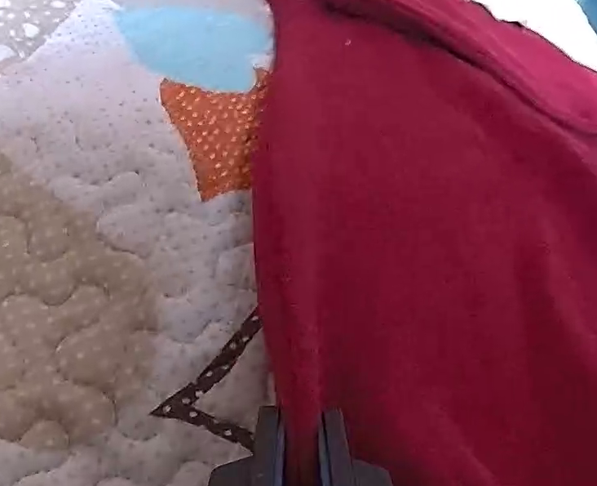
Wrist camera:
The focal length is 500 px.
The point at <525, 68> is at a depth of 0.350 m.
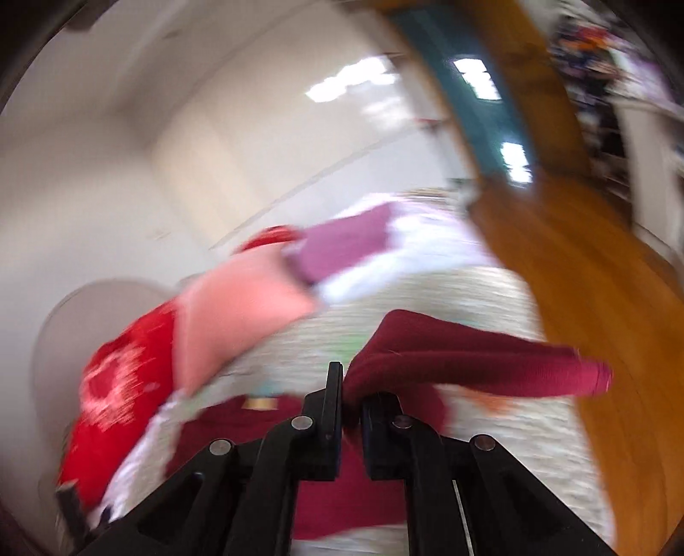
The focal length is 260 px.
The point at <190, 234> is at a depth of 1.871 m.
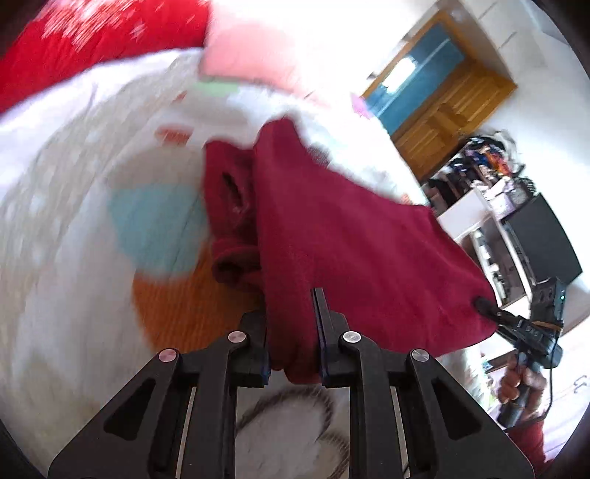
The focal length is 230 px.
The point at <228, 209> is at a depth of 0.157 m.
